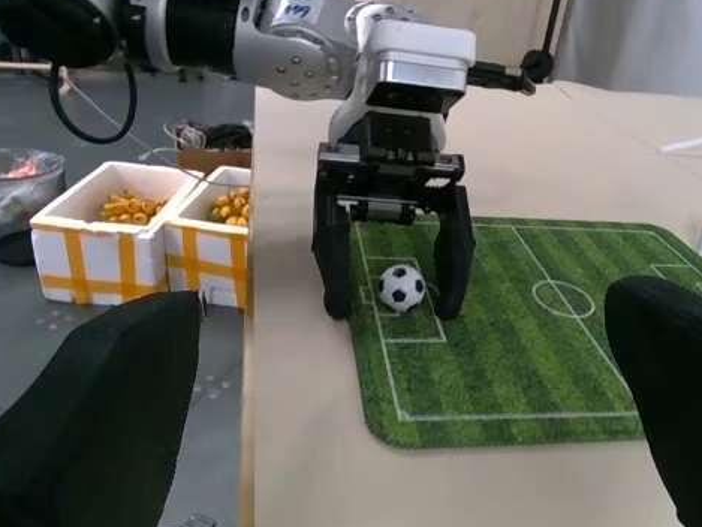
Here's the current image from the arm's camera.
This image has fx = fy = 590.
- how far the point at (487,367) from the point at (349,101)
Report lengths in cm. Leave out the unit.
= 16.0
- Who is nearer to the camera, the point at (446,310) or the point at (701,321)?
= point at (701,321)
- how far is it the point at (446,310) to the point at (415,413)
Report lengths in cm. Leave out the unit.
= 7.0
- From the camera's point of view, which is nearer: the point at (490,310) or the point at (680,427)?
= point at (680,427)
